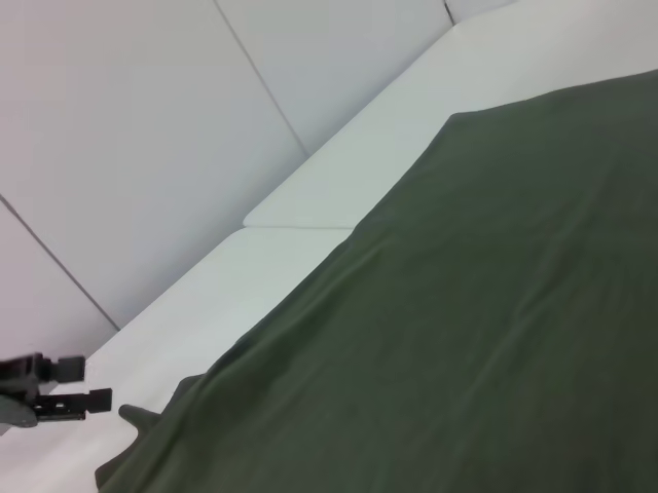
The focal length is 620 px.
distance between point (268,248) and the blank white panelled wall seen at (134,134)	0.252 m
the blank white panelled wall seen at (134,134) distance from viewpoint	0.830 m
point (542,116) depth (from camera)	0.651 m
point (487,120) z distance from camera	0.716 m
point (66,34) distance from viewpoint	0.762 m
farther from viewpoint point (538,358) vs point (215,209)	Point (215,209)
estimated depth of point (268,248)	0.751 m
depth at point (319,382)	0.474 m
